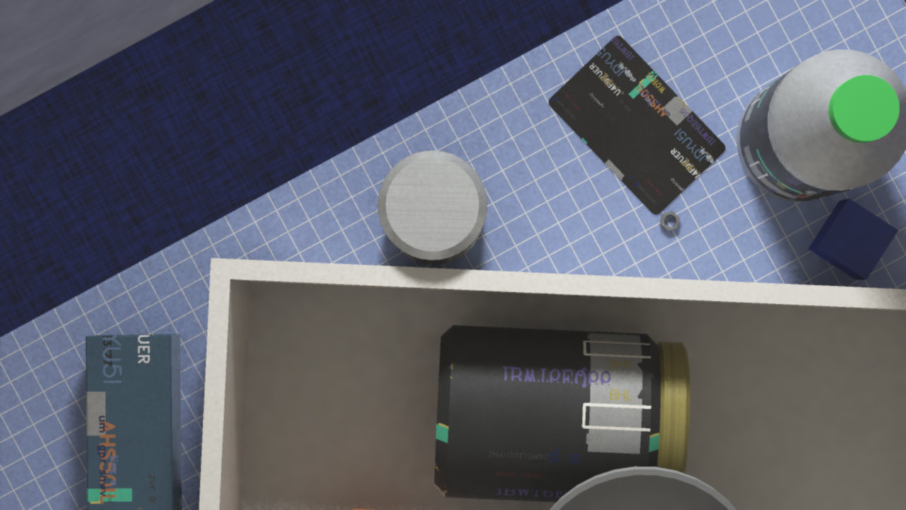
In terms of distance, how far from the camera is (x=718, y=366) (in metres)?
1.230

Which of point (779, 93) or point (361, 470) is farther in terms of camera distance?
point (361, 470)

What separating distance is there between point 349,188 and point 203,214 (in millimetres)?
894

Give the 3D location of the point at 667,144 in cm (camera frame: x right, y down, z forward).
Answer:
(11.6, -6.0, 123.5)

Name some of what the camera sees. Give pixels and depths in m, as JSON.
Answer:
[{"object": "card", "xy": [636, 125], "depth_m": 1.235}, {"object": "can", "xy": [432, 207], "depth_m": 1.101}]

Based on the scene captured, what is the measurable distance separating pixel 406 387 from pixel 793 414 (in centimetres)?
20.9

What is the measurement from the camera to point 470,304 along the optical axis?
123.1 cm

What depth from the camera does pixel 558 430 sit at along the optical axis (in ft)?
3.743

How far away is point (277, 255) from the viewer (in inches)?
48.60

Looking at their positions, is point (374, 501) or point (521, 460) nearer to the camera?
point (521, 460)

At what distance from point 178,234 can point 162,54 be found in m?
0.167

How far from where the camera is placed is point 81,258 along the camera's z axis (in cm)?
211.1

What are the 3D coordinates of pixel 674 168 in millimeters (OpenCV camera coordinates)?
(120, -47, 1235)

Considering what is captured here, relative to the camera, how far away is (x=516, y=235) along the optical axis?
1235 millimetres

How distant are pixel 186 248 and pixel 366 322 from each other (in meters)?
0.105

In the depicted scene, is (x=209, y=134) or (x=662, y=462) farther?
(x=209, y=134)

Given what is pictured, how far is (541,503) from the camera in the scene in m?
1.229

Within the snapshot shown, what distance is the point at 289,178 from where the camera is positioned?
6.931ft
